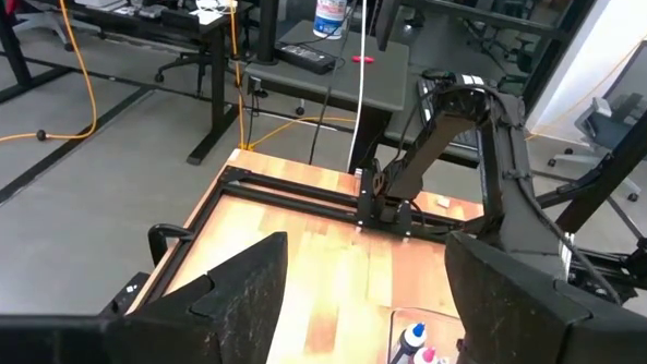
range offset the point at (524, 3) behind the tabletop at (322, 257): 2.48 m
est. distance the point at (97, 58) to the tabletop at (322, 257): 3.20 m
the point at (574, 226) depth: 0.69 m
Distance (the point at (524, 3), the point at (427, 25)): 0.95 m
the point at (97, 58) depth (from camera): 3.00 m
